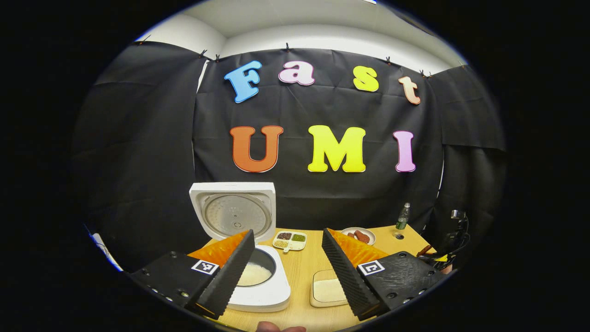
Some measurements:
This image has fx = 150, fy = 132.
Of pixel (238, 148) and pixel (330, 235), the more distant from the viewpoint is pixel (238, 148).
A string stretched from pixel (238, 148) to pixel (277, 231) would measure 22.2 inches.
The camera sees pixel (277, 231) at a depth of 27.5 inches.
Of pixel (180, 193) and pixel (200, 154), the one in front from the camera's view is pixel (180, 193).
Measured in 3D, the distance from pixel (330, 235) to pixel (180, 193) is 34.4 inches.
